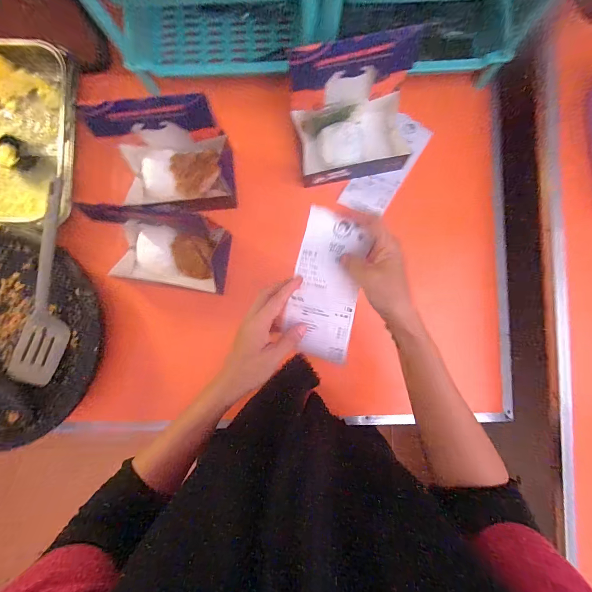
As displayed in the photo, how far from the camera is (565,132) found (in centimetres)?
48.3

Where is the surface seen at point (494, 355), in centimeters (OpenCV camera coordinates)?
(34.8, 10.5, 54.5)

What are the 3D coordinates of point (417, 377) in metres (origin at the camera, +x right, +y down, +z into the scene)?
(0.134, 0.089, 0.341)

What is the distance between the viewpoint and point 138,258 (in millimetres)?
517

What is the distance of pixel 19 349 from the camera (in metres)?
0.50

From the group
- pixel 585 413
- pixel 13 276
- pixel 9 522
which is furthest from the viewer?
pixel 585 413

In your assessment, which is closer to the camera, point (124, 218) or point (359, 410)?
point (124, 218)

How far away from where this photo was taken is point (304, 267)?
1.195ft

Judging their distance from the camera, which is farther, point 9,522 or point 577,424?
point 577,424

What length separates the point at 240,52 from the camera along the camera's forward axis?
0.54 m

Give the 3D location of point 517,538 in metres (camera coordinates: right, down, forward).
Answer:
(0.189, 0.207, 0.265)

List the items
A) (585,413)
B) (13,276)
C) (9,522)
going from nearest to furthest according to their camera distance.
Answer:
(9,522) < (13,276) < (585,413)

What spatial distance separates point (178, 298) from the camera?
0.57 m

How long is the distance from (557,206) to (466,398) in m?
0.35

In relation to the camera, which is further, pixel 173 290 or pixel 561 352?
pixel 173 290

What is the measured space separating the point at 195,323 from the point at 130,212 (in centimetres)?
23.5

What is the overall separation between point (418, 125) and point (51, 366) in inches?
28.84

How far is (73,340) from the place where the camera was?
0.50 meters

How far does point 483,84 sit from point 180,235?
58.2 cm

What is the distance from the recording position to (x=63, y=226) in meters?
0.48

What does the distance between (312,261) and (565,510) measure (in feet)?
1.69

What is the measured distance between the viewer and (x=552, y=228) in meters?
0.46

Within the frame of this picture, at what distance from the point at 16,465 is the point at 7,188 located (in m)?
0.46
